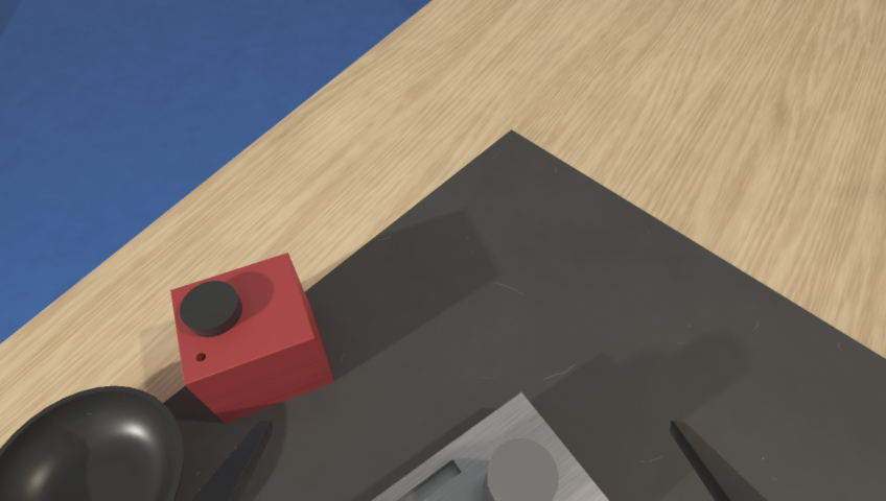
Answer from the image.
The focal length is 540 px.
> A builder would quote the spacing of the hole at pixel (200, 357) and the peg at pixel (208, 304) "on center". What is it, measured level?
1.0 in.
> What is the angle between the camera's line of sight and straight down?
35°.
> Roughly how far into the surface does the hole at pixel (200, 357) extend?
0.2 in.
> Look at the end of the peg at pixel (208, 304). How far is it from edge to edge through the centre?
1.2 in.
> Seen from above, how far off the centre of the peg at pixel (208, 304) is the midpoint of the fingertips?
6.3 in.
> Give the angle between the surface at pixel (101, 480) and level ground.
0°.
